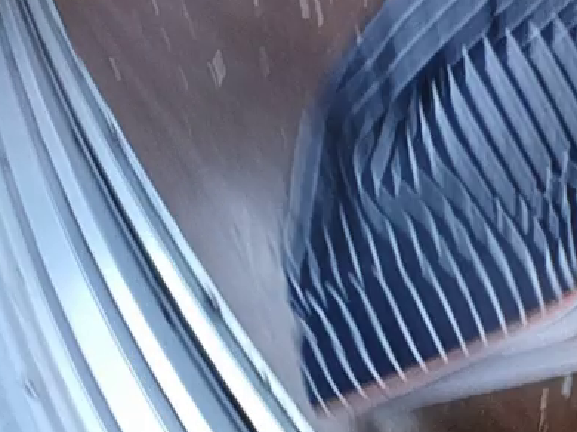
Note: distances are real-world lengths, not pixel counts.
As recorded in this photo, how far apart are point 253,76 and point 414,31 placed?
6.4cm

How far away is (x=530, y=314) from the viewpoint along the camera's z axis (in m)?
0.13

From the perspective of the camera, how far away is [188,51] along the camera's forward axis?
20.9 cm

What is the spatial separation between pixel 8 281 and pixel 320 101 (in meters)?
0.18

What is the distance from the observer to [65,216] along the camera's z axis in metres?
0.22

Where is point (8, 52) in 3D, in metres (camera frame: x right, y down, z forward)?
(-0.188, -0.109, 0.289)

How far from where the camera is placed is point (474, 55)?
151 millimetres

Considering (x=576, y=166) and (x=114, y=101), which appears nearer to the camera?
(x=576, y=166)

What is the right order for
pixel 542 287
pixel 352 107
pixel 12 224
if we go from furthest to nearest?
pixel 12 224
pixel 352 107
pixel 542 287

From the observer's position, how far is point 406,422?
0.454ft

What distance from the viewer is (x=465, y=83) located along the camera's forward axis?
0.15 meters

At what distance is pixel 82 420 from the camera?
0.633 ft

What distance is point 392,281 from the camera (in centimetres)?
14.7

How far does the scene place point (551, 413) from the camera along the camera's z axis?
0.12 m

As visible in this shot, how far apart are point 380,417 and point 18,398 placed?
180 millimetres

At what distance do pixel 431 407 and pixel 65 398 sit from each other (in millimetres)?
157

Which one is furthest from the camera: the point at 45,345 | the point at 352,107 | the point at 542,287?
the point at 45,345

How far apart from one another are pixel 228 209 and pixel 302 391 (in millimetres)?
69

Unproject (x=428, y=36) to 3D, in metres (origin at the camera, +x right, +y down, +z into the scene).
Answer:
(0.047, -0.062, 0.160)

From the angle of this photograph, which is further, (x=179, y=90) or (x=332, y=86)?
(x=179, y=90)

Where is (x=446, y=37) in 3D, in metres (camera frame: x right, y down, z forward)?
(0.053, -0.061, 0.157)

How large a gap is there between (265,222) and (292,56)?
2.51 inches

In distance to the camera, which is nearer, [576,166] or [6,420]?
[576,166]
